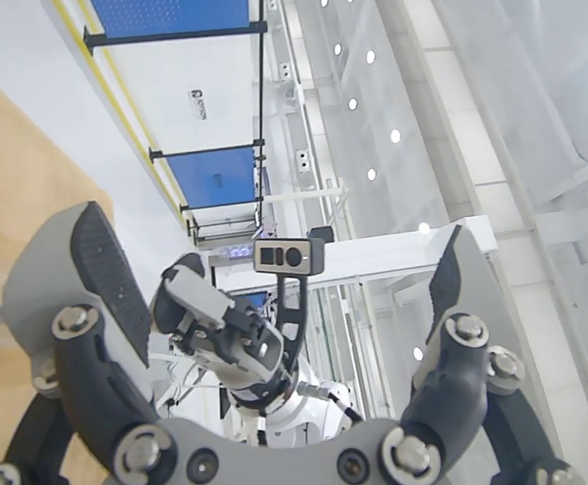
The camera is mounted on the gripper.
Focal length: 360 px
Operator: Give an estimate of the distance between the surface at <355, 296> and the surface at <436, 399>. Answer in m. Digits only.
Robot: 7.221
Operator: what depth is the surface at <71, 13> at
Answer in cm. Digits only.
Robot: 190.4
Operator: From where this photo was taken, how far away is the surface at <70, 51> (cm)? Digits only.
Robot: 191.4
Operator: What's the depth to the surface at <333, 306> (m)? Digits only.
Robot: 7.176
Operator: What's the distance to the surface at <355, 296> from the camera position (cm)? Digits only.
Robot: 712.2
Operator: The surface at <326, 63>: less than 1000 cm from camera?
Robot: Yep.
